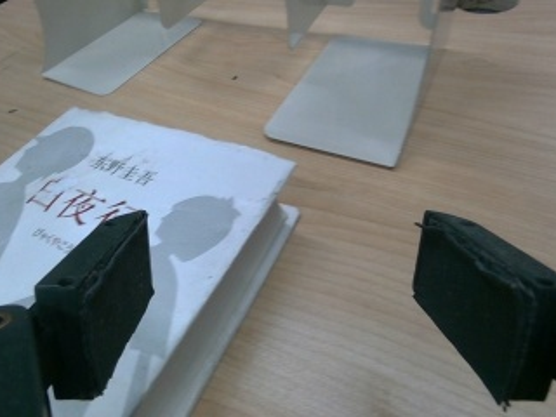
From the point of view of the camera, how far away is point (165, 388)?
13.0cm

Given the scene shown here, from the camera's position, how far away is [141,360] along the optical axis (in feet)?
0.369

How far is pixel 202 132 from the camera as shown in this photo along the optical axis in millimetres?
246

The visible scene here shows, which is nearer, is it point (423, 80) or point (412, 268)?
point (412, 268)

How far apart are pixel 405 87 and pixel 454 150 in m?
0.060

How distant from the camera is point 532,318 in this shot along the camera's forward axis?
0.064 metres

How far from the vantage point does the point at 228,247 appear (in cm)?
13.6

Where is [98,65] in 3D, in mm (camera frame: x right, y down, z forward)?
(-159, -127, 322)

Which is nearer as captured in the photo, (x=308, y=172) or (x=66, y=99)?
(x=308, y=172)

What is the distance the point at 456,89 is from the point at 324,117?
88 millimetres

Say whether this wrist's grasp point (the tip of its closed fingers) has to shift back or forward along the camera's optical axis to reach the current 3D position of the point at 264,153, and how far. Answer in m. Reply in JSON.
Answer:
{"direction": "forward", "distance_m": 0.054}

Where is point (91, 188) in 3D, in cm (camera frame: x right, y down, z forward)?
(-8.3, -0.9, 16.3)

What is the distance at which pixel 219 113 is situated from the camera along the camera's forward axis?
259 mm

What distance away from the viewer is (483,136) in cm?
22.0

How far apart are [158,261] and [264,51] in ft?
0.748

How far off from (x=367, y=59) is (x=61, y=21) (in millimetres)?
267

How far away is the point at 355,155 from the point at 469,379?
122mm

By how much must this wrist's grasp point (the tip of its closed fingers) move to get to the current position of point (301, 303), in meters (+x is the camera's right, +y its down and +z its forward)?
(0.009, 0.035, 0.055)

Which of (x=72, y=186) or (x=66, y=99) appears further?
(x=66, y=99)

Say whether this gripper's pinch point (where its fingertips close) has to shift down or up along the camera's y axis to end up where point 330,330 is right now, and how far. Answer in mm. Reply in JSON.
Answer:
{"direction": "down", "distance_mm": 44}

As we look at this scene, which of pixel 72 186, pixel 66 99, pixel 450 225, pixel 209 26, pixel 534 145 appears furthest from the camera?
pixel 209 26

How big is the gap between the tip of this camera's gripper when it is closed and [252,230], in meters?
0.030

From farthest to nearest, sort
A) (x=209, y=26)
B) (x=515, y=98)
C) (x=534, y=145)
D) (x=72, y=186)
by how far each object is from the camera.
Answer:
(x=209, y=26), (x=515, y=98), (x=534, y=145), (x=72, y=186)

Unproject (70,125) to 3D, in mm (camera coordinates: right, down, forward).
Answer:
(-114, -45, 199)

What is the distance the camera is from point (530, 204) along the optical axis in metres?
0.188

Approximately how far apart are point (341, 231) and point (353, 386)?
0.233 ft

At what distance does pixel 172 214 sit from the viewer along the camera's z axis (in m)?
0.148
